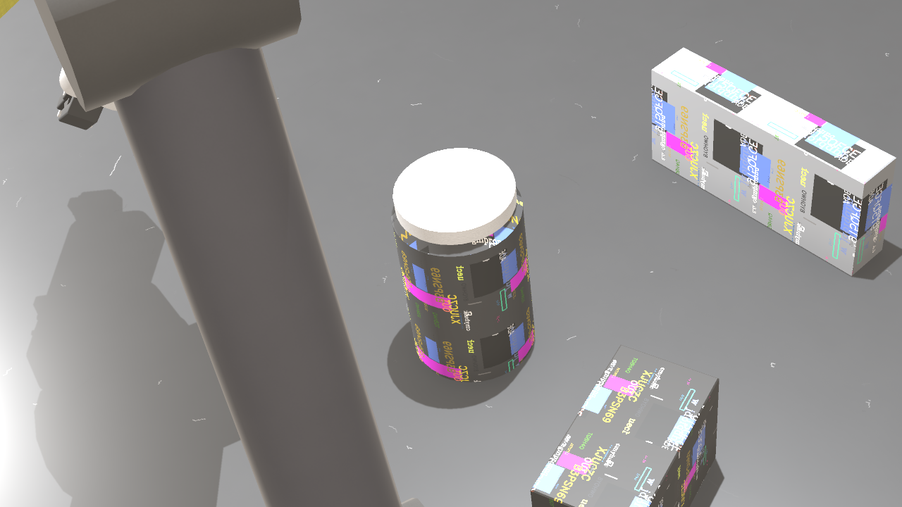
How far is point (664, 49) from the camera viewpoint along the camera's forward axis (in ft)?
3.99

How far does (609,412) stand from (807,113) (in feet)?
0.96

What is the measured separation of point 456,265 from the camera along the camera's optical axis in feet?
2.92

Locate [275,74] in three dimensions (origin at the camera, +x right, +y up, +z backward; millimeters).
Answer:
(-155, 158, -1248)

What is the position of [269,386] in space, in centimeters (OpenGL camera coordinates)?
(-7.8, -5.7, -60.8)

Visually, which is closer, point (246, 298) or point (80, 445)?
point (246, 298)

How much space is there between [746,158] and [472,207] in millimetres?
250

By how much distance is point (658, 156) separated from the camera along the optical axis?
3.639 feet

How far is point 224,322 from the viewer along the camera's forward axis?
0.59 m

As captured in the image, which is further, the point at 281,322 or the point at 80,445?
the point at 80,445

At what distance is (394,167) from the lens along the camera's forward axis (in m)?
1.14

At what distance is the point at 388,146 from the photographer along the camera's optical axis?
1.16 metres

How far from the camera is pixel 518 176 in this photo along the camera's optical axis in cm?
112.1

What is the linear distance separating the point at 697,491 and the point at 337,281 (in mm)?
319

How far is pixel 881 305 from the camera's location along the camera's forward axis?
988 mm

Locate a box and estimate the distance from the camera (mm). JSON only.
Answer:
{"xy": [771, 160], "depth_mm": 1006}

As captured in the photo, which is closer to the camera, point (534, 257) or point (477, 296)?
point (477, 296)

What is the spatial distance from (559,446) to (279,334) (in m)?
0.28
